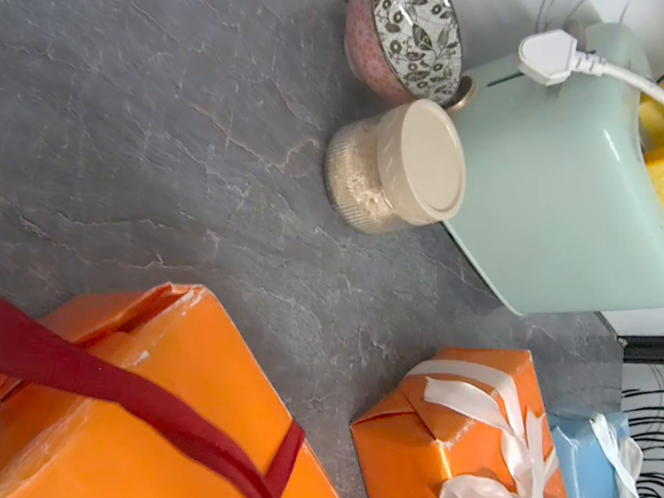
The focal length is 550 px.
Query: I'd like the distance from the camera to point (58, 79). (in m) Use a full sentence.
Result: The distance between the lens and point (58, 79) is 0.266 m.
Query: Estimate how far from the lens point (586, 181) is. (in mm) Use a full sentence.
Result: In camera coordinates, point (586, 181) has a depth of 405 mm.
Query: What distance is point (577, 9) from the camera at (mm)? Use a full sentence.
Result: Point (577, 9) lies at roughly 469 mm from the camera.
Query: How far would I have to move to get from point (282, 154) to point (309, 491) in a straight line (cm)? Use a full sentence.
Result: As the crow flies, point (282, 154) to point (309, 491) is 22.0 cm.
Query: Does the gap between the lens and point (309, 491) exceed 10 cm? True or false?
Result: true
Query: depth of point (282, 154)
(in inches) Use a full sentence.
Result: Point (282, 154) is at a depth of 14.9 in.
